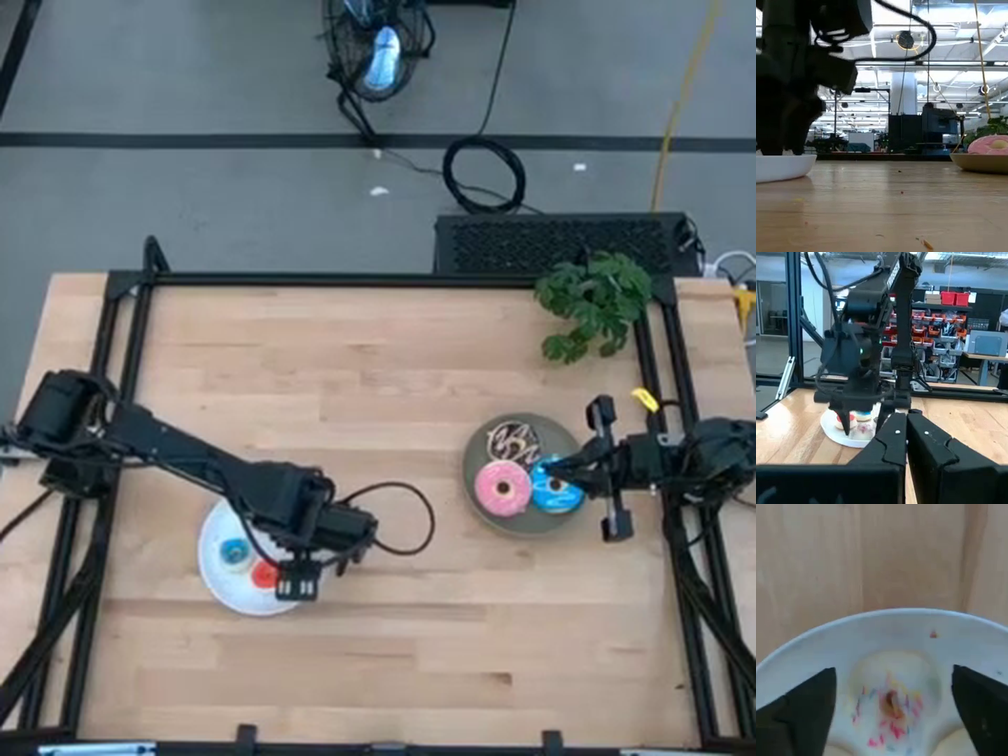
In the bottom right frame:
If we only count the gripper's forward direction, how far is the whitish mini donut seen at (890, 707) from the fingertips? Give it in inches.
0.3 inches.
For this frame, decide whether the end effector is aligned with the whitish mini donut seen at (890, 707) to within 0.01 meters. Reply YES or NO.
NO.
